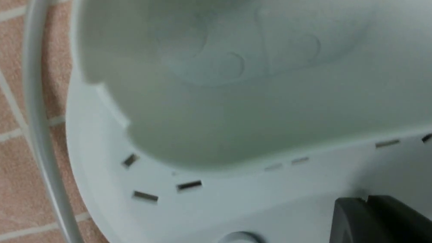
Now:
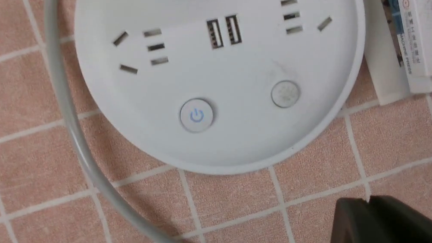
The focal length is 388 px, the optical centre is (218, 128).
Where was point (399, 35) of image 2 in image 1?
out of view
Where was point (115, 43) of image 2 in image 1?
[126, 163]
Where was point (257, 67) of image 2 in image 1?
[329, 193]
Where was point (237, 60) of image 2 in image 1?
[301, 184]
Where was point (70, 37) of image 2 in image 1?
[62, 118]
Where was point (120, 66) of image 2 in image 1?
[134, 193]
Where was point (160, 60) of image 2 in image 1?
[190, 184]
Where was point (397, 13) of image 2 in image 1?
out of view
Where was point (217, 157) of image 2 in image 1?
out of view
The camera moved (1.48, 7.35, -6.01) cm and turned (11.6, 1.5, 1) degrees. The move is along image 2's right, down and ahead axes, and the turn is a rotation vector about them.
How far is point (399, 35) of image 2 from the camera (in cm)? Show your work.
Same point in image 1: out of view, so can't triangulate
Depth ≈ 19.8 cm
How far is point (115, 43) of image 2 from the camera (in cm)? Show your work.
Same point in image 1: (126, 163)
Lens distortion: small
With the camera's turn undone = (126, 163) rotated by (-11.6, -1.5, -1) degrees = (113, 247)
Shift in y = 247 - 43 = 204 px
Pixels from centre = 247 - 128 = 119 px
Depth = (focal length * move down - pixels from centre * move ahead) / shift = (388 * 7.35 - 119 * (-6.01)) / 204 = (2851.8 - (-715.19)) / 204 = 3566.99 / 204 = 17.5 cm
